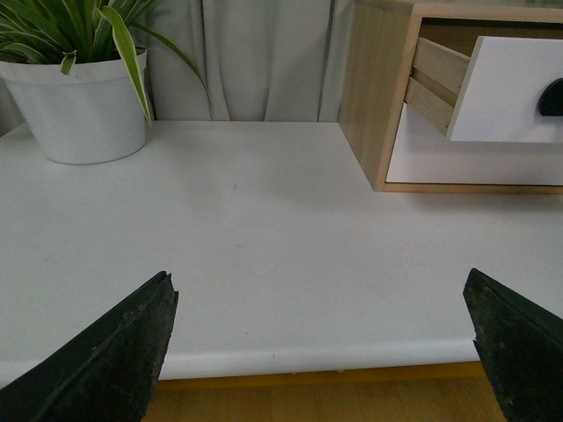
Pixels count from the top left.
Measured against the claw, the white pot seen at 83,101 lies left.
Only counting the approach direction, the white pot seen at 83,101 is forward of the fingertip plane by 361 mm.
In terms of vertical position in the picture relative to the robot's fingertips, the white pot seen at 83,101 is further up.
